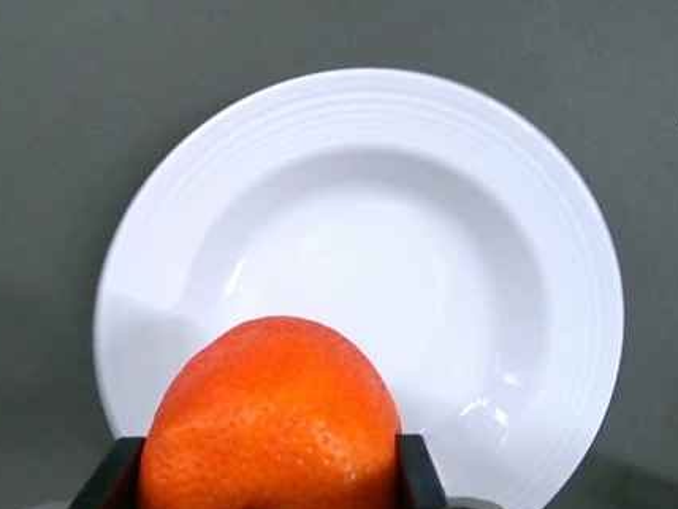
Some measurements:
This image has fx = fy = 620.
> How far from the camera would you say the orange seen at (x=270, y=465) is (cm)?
12.5 centimeters
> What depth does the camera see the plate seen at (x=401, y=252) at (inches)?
10.8 inches
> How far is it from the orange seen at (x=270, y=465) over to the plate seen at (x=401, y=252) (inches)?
6.3 inches
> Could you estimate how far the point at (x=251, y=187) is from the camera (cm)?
24.7 centimeters
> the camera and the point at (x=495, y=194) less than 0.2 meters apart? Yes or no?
No
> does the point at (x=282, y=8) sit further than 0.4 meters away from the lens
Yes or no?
No
